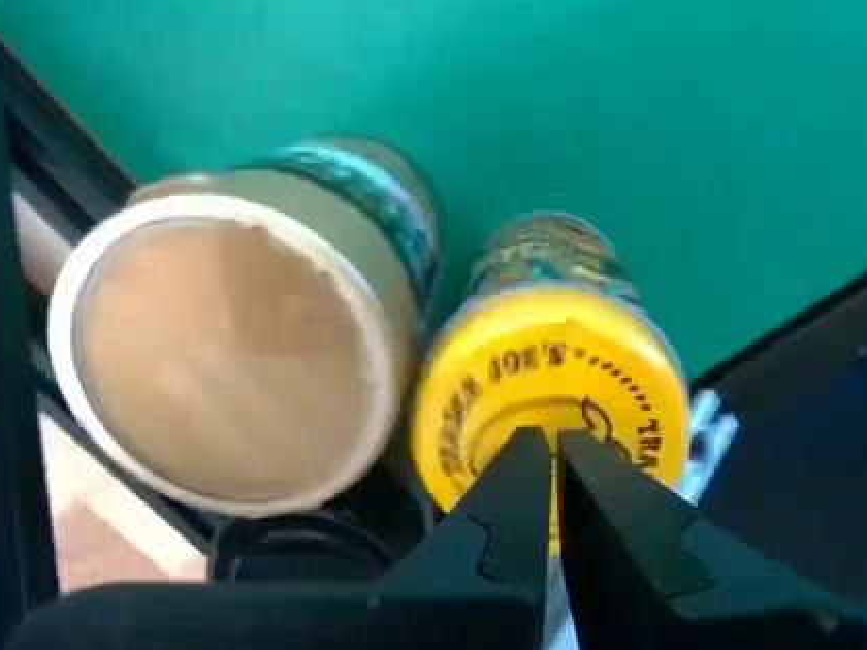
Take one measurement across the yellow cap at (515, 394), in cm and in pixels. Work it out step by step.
True size ≈ 4.4 cm
Endpoints: (416, 405), (683, 378)
Apparent size = sqrt((683 - 416)^2 + (405 - 378)^2) = 268 px
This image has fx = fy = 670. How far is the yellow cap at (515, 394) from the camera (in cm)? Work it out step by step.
Depth = focal length * true size / apparent size = 670 * 4.4 / 268 = 11.0 cm
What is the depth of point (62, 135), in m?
0.20
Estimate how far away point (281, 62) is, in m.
0.19
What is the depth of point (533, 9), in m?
0.18
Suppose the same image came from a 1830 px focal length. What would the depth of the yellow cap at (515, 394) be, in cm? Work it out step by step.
Depth = focal length * true size / apparent size = 1830 * 4.4 / 268 = 30.0 cm
